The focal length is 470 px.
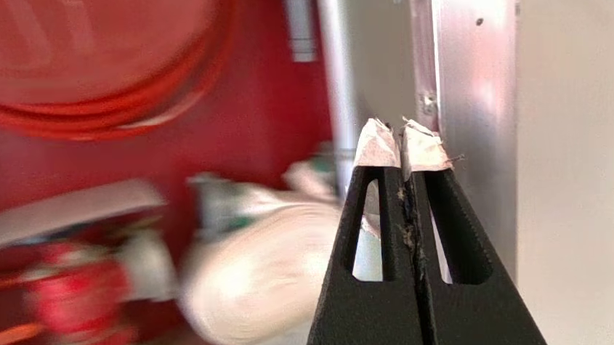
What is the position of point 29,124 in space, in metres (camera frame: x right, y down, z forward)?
(-0.318, -0.056, 0.576)

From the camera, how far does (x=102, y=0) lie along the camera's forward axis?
0.53 meters

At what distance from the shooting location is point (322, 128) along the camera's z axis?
85.5 cm

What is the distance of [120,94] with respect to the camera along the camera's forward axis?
23.21 inches

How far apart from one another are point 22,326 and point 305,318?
0.37 metres

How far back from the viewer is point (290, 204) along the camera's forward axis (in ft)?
2.43

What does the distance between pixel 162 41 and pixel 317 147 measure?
14.33 inches

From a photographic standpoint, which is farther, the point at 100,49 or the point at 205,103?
the point at 205,103

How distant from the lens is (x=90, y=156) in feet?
2.30

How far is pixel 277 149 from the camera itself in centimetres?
83.1

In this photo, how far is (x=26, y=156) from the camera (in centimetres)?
66.6

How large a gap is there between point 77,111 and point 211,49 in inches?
6.99

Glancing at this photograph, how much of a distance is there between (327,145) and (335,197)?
0.11 m

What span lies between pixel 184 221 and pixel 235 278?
0.446 ft

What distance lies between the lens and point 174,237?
770mm

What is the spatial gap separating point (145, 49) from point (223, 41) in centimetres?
12.8

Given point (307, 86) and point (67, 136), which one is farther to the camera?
point (307, 86)

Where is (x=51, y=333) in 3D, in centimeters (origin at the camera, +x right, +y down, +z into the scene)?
(-31.5, 20.0, 62.7)

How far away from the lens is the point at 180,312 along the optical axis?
0.81 metres

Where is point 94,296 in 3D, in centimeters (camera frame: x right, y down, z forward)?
(-26.3, 15.4, 62.3)
